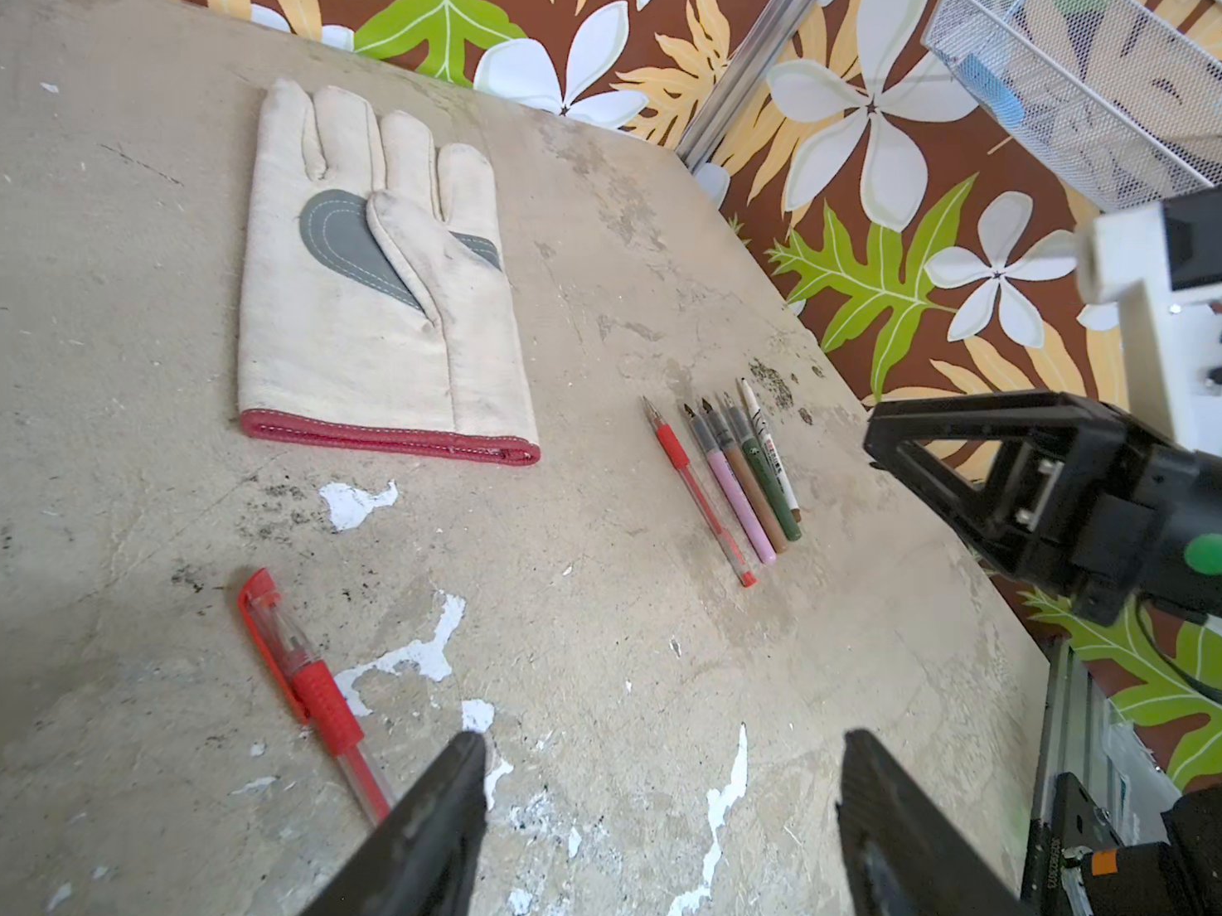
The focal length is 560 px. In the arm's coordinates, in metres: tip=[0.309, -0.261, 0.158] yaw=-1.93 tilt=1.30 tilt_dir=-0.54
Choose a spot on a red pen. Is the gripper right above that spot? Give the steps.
Red pen: at (308, 685)
Where the gripper would land: (407, 901)
Gap right in the image: about -0.050 m
Gap up in the image: about 0.048 m
Image right, in the arm's axes = (cos(yaw), sin(yaw)) = (cos(-1.93), sin(-1.93)) = (-0.352, -0.936)
Image up, in the arm's axes = (-sin(yaw), cos(yaw)) = (0.936, -0.352)
Move = gap right * image right + gap up * image up = -0.050 * (-0.352, -0.936) + 0.048 * (0.936, -0.352) = (0.063, 0.030) m
Goal = tip + move = (0.309, -0.261) + (0.063, 0.030) = (0.372, -0.231) m
Distance to move = sqrt(0.063^2 + 0.030^2) = 0.070 m
Lined up (within 0.02 m)? 0.070 >= 0.02, so no
